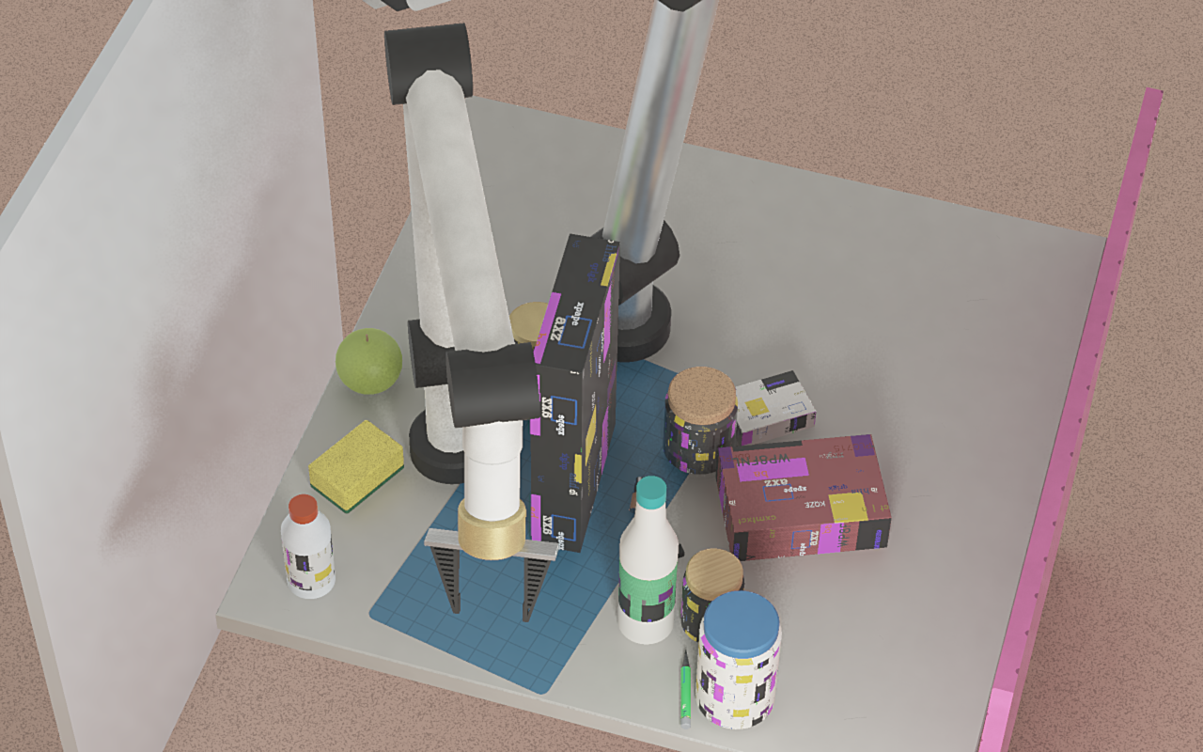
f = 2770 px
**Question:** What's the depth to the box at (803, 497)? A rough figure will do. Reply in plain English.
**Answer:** Roughly 3.0 m from the viewpoint.

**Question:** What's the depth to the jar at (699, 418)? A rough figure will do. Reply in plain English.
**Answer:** Roughly 3.0 m from the viewpoint.

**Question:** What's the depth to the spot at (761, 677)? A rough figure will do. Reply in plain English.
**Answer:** Roughly 2.8 m from the viewpoint.

